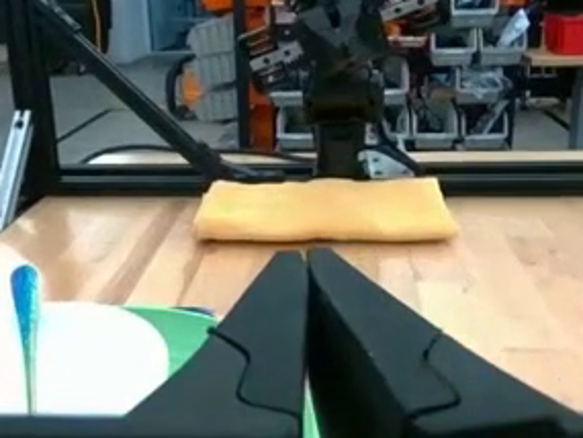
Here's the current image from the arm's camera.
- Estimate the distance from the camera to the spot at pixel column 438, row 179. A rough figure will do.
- 764 millimeters.
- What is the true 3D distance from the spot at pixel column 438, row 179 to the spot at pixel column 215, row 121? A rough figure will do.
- 2259 millimeters.
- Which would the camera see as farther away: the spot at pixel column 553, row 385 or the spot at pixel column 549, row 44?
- The spot at pixel column 549, row 44.
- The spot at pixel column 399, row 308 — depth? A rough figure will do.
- 84 millimeters.
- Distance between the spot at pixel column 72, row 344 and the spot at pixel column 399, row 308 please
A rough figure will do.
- 319 millimeters.
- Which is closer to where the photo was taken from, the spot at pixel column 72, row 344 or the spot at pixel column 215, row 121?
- The spot at pixel column 72, row 344.
